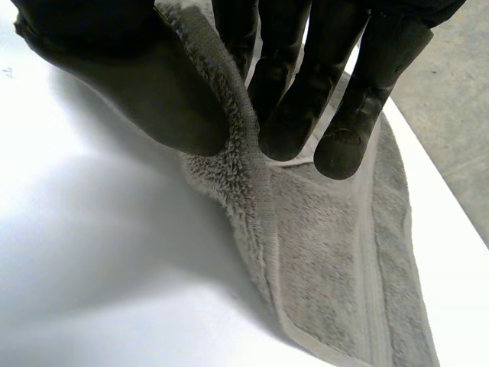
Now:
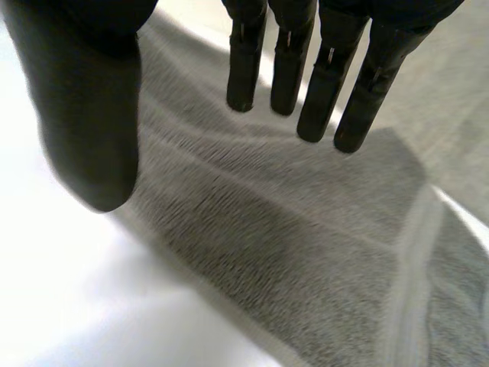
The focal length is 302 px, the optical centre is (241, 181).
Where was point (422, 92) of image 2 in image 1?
[478, 110]
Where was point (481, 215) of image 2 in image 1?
[485, 234]
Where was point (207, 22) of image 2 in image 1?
out of view
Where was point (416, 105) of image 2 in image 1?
[468, 120]
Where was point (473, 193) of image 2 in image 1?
[486, 214]
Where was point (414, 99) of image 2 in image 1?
[469, 113]
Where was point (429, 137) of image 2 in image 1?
[467, 152]
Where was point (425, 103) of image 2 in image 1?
[477, 120]
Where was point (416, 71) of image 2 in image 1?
[482, 88]
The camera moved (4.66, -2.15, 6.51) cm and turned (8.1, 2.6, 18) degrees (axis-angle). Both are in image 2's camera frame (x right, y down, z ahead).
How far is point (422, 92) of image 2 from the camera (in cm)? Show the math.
Same point in image 1: (478, 110)
Lens distortion: small
Without the rotation = (478, 110) rotated by (-8.1, -2.6, -18) degrees = (424, 92)
Parallax in x = 424 - 422 = 2 px, too small to triangulate
Depth by eye: about 57.7 cm
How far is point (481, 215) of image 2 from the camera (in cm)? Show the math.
Same point in image 1: (485, 234)
Lens distortion: small
Without the rotation = (485, 234) rotated by (-8.1, -2.6, -18) degrees = (478, 200)
Parallax in y = 200 - 215 = -15 px
Pixels from centre = 200 - 181 = 19 px
Depth = (focal length * move down - pixels from centre * move ahead) / parallax = (302 * (-2.15) - 19 * 6.51) / (-15) = (-649.3 - 123.69) / (-15) = -772.99 / (-15) = 51.5 cm
